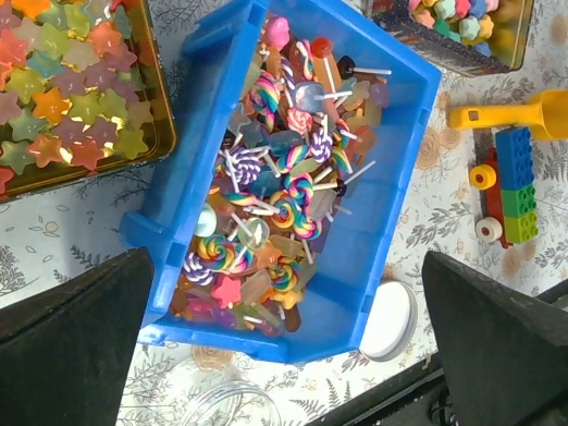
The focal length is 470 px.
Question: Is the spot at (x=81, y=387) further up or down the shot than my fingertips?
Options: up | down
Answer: down

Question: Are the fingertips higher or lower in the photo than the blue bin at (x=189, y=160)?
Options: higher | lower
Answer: lower

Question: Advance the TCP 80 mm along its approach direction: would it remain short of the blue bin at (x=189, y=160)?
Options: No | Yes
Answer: Yes

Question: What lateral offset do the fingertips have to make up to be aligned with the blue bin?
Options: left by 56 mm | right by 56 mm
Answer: left by 56 mm

